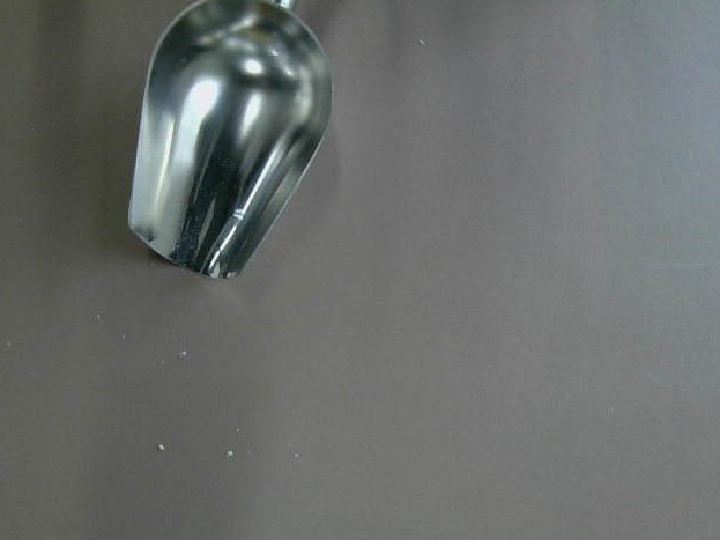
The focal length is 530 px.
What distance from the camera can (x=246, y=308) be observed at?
310 mm

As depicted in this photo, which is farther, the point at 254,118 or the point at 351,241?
the point at 351,241

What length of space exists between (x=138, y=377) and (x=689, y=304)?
0.323 m

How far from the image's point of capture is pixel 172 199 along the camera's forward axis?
0.942 ft

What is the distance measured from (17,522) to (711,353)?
0.413 metres

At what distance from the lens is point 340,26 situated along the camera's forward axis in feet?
1.030

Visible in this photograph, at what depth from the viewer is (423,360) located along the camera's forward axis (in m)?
0.310

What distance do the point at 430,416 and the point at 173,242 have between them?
17.5cm

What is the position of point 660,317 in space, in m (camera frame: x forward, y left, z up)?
(0.311, -0.175, -0.028)

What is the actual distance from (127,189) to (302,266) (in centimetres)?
11.1

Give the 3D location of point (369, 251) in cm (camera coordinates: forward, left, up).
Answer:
(31.1, -0.5, 1.1)

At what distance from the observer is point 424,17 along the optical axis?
314 millimetres

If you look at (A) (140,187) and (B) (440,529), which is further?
(B) (440,529)

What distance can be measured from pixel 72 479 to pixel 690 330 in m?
0.368

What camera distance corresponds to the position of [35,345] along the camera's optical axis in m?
0.309

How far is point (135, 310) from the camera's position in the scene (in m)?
0.310

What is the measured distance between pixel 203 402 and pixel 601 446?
23.1 cm

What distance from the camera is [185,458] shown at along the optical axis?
0.308 m

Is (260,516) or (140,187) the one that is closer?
(140,187)

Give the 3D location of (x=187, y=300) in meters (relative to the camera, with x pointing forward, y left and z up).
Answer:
(0.310, 0.100, -0.017)

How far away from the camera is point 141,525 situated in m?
0.307
